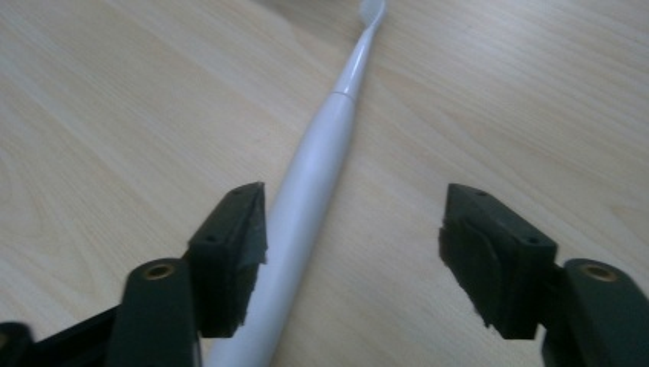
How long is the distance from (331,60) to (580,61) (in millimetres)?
154

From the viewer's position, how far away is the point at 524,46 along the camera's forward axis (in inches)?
8.29

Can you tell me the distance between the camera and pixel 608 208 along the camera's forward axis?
0.551ft

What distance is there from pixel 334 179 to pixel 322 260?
41 mm

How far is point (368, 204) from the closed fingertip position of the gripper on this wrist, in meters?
0.064

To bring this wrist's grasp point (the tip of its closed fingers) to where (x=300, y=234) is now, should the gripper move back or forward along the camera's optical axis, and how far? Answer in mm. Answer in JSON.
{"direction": "forward", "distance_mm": 42}

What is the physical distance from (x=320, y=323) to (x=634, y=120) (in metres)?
0.206

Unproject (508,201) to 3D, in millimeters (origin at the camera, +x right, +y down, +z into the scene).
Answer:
(96, 9, 172)

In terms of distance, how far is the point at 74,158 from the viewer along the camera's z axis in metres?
0.194

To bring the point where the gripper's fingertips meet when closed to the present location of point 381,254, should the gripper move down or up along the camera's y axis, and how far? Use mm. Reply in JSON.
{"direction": "down", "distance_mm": 29}

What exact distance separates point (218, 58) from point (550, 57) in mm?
211

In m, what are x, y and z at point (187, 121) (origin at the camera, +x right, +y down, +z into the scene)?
(-0.082, -0.037, 0.200)

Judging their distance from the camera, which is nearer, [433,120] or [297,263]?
[297,263]

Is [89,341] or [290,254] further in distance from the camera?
[290,254]

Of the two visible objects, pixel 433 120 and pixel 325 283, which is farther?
pixel 433 120

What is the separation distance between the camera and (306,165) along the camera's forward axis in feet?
0.533

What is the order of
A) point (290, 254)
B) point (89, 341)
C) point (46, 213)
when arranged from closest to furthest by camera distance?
point (89, 341) < point (290, 254) < point (46, 213)

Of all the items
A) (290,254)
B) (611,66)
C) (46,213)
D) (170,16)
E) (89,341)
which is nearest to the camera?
(89,341)

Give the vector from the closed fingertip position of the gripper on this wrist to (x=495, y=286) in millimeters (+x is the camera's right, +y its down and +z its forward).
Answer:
(29, 17, -39)

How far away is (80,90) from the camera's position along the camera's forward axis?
0.698ft

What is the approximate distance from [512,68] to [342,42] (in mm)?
107

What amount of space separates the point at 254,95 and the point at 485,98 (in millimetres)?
139

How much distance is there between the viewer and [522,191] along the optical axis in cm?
17.3

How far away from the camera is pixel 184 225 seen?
17.4 cm

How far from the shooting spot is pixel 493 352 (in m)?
0.146

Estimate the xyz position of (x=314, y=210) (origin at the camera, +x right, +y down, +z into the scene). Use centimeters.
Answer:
(-0.4, 1.3, 15.9)

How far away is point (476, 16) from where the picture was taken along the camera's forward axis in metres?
0.222
